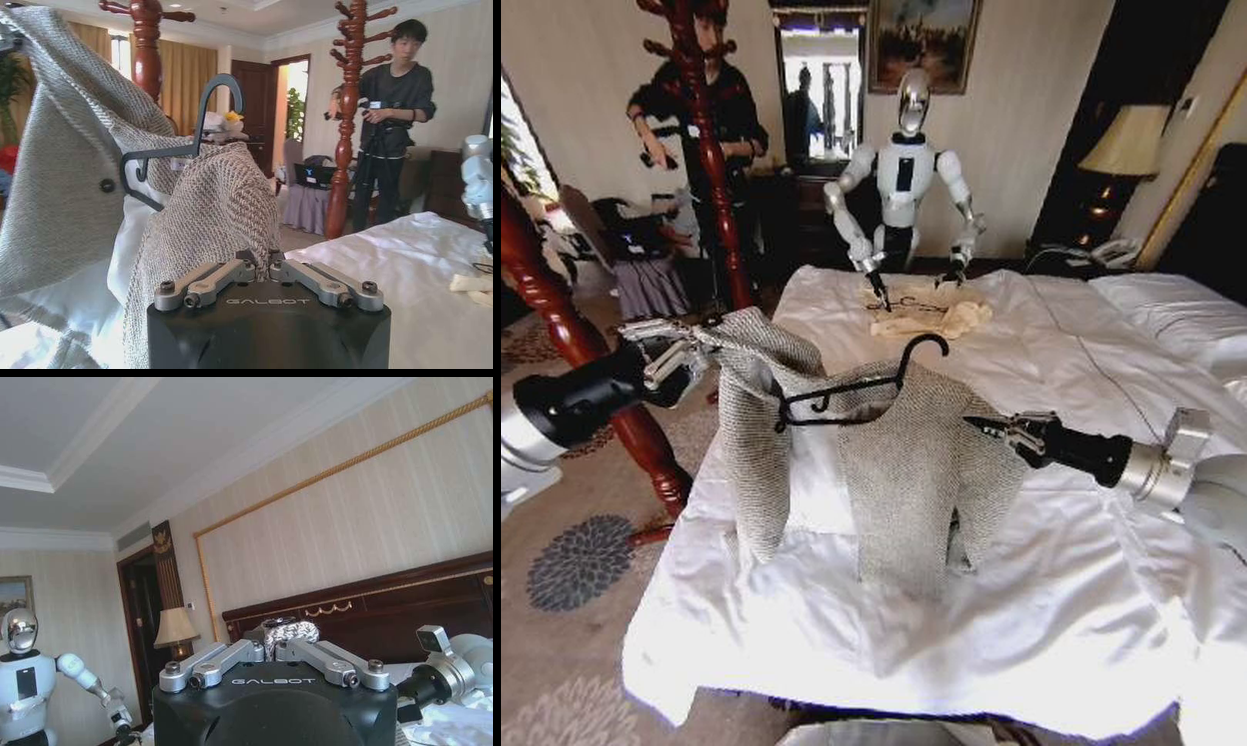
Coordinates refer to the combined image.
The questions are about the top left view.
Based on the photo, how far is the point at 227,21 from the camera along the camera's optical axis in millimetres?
4376

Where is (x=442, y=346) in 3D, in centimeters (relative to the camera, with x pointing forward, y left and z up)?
(62.9, -42.0, -33.7)

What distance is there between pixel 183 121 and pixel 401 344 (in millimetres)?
5040

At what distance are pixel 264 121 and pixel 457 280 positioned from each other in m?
4.755

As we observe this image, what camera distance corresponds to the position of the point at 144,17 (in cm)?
80.6

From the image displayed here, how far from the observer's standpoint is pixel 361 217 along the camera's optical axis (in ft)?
7.477

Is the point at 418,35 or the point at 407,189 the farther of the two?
the point at 407,189

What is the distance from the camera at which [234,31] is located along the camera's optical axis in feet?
16.098

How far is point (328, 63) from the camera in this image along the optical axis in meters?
4.312

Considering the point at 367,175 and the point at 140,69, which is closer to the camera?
the point at 140,69

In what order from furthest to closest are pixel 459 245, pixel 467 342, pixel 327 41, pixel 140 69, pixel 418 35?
pixel 327 41
pixel 418 35
pixel 459 245
pixel 140 69
pixel 467 342

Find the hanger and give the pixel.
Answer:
(201,121)

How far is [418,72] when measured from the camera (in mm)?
1962

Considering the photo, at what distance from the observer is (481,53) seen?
2835 millimetres

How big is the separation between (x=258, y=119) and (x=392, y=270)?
4.625 meters

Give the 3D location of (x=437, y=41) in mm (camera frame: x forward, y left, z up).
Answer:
(3132, -2045, 1526)

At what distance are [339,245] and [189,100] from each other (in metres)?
4.637

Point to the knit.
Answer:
(209,216)

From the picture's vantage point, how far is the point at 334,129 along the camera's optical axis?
14.135 feet
